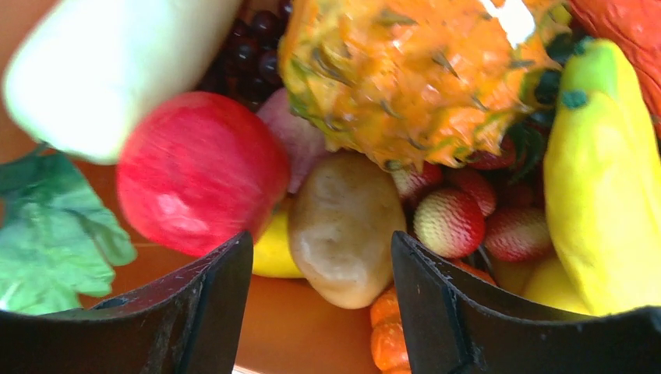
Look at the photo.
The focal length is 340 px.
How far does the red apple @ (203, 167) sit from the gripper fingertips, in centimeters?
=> 5.8 cm
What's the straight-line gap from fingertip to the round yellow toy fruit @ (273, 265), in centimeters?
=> 7.5 cm
